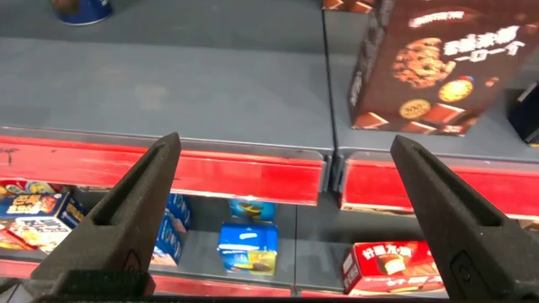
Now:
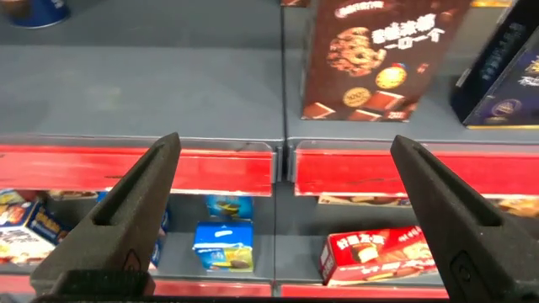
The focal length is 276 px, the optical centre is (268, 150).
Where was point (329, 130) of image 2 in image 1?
[381, 141]
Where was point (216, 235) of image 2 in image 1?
[240, 237]
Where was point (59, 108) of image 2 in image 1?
[106, 105]
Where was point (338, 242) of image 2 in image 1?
[364, 252]
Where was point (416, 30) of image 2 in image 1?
[493, 43]
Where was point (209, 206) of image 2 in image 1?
[231, 206]
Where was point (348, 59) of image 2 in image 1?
[413, 70]
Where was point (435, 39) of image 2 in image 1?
[513, 53]
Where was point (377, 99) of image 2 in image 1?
[436, 112]
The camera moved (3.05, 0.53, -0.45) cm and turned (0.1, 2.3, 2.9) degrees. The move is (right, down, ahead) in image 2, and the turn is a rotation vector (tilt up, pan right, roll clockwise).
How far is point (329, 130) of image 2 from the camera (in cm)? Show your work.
Same point in image 1: (381, 141)
Lens distortion: small
With the camera's turn undone = (381, 141) rotated by (-0.1, -2.3, -2.9) degrees = (368, 136)
Parallax in x = 368 - 329 = 39 px
Pixels from centre = 368 - 268 = 100 px
Depth = (focal length * move right - pixels from centre * move ahead) / parallax = (276 * 3.05 - 100 * (-0.45)) / 39 = (841.8 - (-45)) / 39 = 886.8 / 39 = 22.7 cm
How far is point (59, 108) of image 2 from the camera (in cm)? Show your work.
Same point in image 1: (106, 105)
Lens distortion: small
With the camera's turn undone = (106, 105) rotated by (-0.1, -2.3, -2.9) degrees = (89, 113)
Parallax in x = 89 - 59 = 30 px
Pixels from centre = 89 - 268 = -179 px
Depth = (focal length * move right - pixels from centre * move ahead) / parallax = (276 * 3.05 - (-179) * (-0.45)) / 30 = (841.8 - 80.55) / 30 = 761.25 / 30 = 25.4 cm
